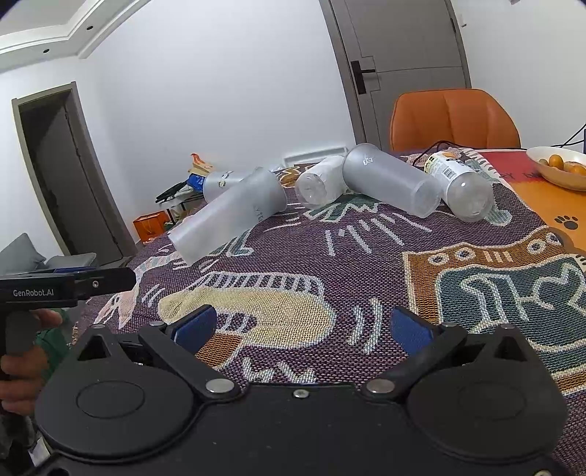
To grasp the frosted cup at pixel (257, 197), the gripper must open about 6.8 centimeters.
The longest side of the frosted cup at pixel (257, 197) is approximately 18.5 centimeters.
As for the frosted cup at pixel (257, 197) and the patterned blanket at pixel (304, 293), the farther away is the frosted cup.
